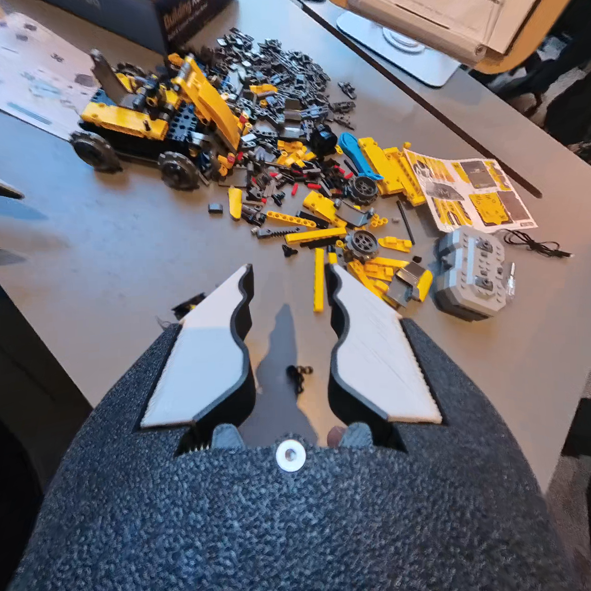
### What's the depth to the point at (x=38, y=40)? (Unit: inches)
11.7

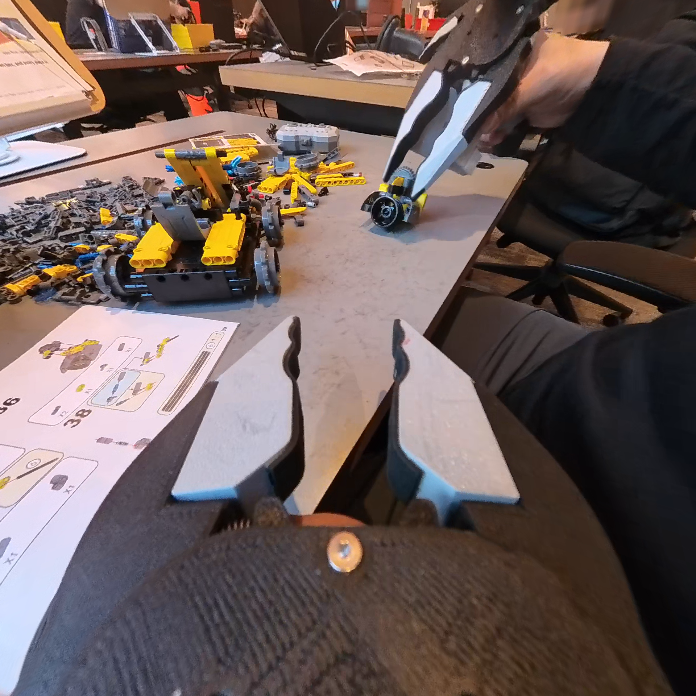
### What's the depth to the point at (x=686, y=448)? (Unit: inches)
5.0

